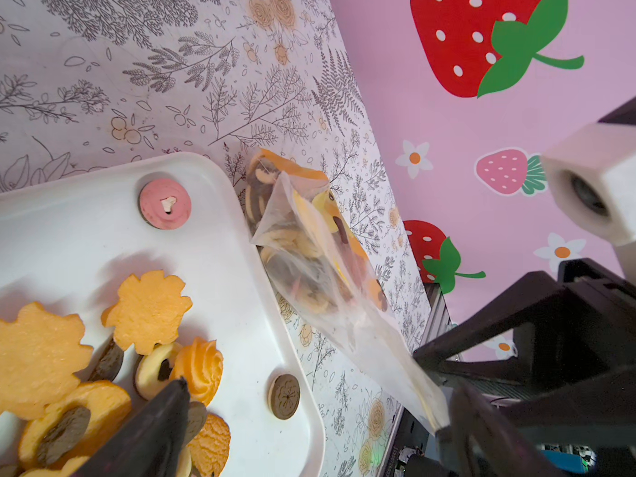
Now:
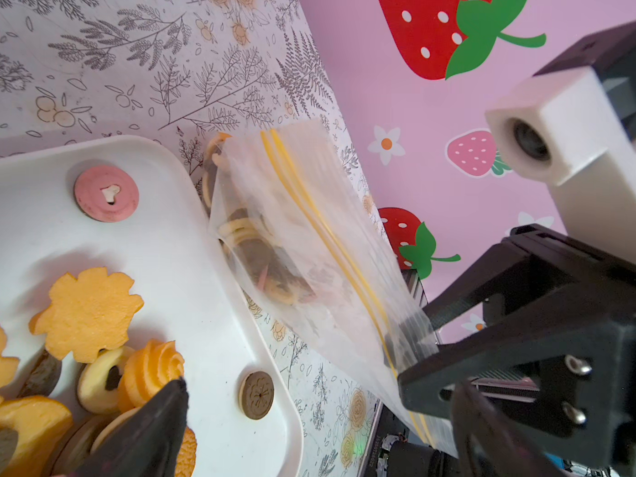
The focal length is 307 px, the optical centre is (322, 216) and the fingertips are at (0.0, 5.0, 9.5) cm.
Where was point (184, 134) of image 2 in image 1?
[229, 149]
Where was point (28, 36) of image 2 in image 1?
[107, 65]
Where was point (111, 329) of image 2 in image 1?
[165, 326]
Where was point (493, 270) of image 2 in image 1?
[525, 300]
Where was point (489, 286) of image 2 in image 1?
[520, 315]
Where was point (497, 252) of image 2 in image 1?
[530, 283]
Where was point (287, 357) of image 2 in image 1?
[312, 362]
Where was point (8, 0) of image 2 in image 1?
[94, 34]
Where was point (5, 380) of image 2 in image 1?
[82, 365]
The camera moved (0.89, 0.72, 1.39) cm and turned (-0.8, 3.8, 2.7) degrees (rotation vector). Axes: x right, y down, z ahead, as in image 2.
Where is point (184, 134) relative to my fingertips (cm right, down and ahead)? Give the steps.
In image 1: (229, 149)
Lens distortion: small
Without the rotation = (229, 149) rotated by (0.8, -3.8, -2.7) degrees = (203, 148)
Disparity in x = 203 - 184 = 19 px
Pixels from centre = 203 - 322 = -119 px
Depth = (focal length · move right - pixels from centre · move ahead) / disparity = (307 · 0.89 - (-119) · 1.39) / 19 = (273.23 - (-165.41)) / 19 = 438.64 / 19 = 23.1 cm
Right of the camera ≈ -10.4 cm
Down from the camera ≈ -5.8 cm
From the fingertips = (right, down, depth) - fingertips = (-10.4, -5.8, 23.1) - (0.0, 5.0, 9.5) = (-10.4, -10.8, 13.6) cm
Between the fingers? no
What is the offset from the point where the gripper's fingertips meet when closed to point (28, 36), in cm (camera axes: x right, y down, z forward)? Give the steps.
In image 1: (107, 65)
Lens distortion: small
Without the rotation = (107, 65) rotated by (0.8, -3.8, -2.7) degrees = (66, 63)
Disparity in x = 66 - 28 = 38 px
Pixels from centre = 66 - 322 = -256 px
Depth = (focal length · move right - pixels from centre · move ahead) / disparity = (307 · 0.89 - (-256) · 1.39) / 38 = (273.23 - (-355.84)) / 38 = 629.07 / 38 = 16.6 cm
Right of the camera ≈ -15.9 cm
Down from the camera ≈ -9.2 cm
From the fingertips = (right, down, depth) - fingertips = (-15.9, -9.2, 16.6) - (0.0, 5.0, 9.5) = (-15.9, -14.2, 7.1) cm
Between the fingers? no
